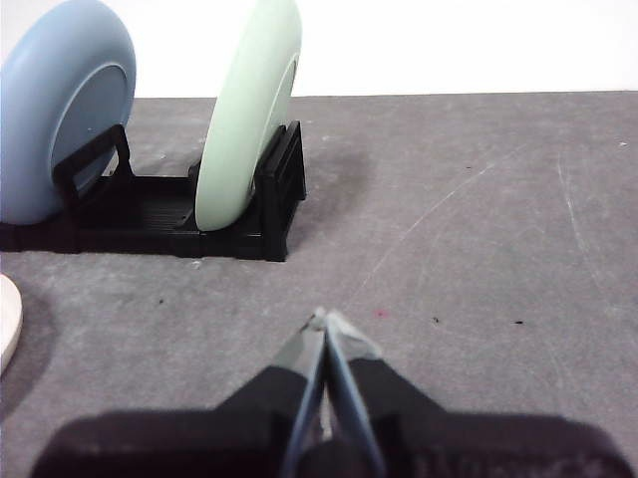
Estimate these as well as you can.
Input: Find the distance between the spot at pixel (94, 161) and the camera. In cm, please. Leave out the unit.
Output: 40.2
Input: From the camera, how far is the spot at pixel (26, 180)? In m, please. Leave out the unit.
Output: 0.330
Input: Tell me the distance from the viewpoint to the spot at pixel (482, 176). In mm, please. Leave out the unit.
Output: 472
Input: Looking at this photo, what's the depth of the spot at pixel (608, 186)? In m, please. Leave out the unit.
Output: 0.439
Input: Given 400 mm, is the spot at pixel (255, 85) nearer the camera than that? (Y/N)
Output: Y
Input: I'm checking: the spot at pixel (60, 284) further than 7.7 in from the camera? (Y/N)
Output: Y
